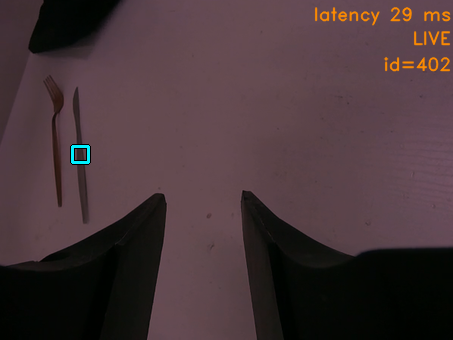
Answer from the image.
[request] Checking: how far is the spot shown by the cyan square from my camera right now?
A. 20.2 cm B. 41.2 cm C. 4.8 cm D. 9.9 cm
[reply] B. 41.2 cm
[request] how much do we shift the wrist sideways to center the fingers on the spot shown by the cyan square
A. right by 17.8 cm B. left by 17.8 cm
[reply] B. left by 17.8 cm
